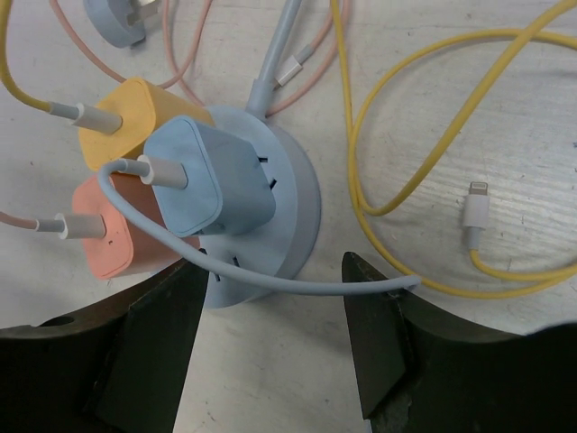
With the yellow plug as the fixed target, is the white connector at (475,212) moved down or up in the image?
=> Up
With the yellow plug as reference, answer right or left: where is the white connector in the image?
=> Right
